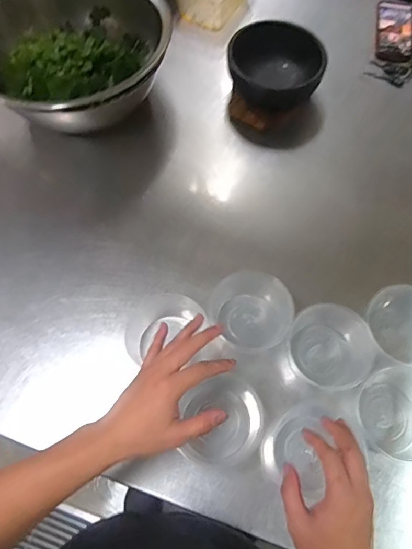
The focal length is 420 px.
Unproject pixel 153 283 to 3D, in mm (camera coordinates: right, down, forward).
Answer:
(-82, 15, 667)

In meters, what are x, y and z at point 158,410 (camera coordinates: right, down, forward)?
(-0.046, 0.134, 0.414)

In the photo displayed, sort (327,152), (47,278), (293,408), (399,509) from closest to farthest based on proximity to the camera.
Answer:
(293,408)
(47,278)
(327,152)
(399,509)

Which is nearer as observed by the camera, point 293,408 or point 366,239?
point 293,408

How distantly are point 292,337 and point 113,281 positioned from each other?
28.8cm

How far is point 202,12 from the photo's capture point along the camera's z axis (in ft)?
2.992

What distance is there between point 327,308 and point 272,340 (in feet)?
0.305

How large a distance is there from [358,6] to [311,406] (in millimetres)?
851

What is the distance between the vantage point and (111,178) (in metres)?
0.756

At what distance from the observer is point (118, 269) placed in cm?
67.8

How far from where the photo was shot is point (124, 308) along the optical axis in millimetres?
646

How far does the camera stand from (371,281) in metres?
0.650

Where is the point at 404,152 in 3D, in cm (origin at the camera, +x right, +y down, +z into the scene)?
(36.7, -22.6, 76.3)

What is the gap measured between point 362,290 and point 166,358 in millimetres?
353

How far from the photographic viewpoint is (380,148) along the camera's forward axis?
768 mm

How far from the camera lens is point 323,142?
776 millimetres

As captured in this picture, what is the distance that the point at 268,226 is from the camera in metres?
0.704

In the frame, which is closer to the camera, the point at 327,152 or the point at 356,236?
the point at 356,236

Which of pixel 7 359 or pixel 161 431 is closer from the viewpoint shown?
pixel 161 431

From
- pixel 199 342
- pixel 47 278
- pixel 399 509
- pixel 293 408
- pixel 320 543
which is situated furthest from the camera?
pixel 399 509

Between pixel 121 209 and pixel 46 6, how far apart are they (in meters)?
0.401

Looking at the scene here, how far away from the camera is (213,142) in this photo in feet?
2.512

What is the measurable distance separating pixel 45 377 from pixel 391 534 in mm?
1322
